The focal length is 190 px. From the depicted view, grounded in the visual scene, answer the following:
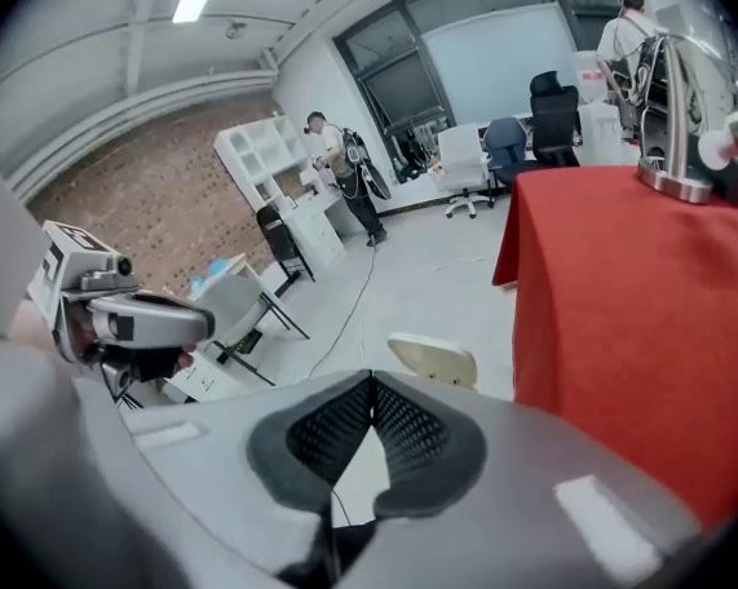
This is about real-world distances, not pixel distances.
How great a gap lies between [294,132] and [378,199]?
149.8cm

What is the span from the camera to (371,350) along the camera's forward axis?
3.841 feet

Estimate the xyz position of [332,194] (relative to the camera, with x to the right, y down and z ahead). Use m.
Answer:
(-0.444, -1.213, 2.167)

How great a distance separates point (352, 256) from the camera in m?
2.226

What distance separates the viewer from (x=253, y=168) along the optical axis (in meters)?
1.699

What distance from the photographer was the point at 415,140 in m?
2.048

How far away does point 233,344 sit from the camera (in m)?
1.126

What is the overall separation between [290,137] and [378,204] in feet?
5.006

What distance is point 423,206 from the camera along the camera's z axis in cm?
237.8

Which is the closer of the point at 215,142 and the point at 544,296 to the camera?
the point at 544,296

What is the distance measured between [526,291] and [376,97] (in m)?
2.920

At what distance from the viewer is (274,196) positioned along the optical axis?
6.431 ft

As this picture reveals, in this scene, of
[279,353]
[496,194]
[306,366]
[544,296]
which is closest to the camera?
[544,296]

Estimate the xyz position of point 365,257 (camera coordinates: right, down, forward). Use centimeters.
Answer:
(-4.2, -39.8, 207.7)

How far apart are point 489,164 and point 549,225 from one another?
6.455 ft

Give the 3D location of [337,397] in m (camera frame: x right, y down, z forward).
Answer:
(-0.014, 0.048, 0.086)

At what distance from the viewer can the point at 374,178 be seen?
5.810 ft

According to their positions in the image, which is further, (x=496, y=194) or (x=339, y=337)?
(x=496, y=194)

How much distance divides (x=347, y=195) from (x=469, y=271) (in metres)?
1.463

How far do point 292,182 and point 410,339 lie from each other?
2.765 meters

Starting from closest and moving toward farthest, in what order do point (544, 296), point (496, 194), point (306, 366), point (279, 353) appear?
point (544, 296) < point (306, 366) < point (279, 353) < point (496, 194)

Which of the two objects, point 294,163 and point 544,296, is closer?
point 544,296

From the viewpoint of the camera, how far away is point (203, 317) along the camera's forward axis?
0.440 feet
